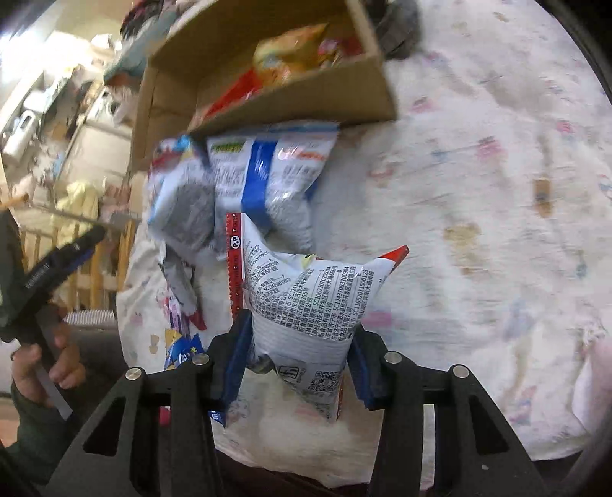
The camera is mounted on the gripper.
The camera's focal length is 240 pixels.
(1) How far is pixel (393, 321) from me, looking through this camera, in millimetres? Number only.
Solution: 130
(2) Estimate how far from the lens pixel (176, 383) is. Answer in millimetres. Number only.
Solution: 61
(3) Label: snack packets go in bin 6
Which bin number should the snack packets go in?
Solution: The snack packets should go in bin 6.
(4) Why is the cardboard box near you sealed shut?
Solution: The cardboard box isn't sealed; it's open at the top.
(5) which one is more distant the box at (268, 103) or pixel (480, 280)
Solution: box at (268, 103)
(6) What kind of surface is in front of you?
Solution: A table with a patterned cloth
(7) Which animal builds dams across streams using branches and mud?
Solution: Beavers build dams from branches and mud.
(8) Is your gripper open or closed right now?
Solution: Partly open, gripping a packet
